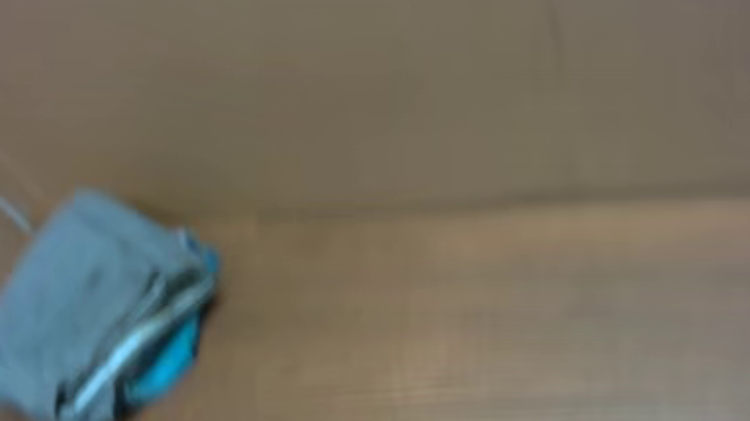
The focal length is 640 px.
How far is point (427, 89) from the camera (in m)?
0.69
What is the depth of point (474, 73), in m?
0.66
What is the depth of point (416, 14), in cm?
62.7
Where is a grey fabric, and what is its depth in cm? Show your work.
Position in the image: (110, 279)
Opposite edges: (27, 415), (150, 222)
Size in pixels = sqrt((150 - 27)^2 + (415 - 222)^2) = 229 px
Actual size: about 26.7 cm
Depth = focal length * actual size / size in pixels = 640 * 26.7 / 229 = 74.6 cm
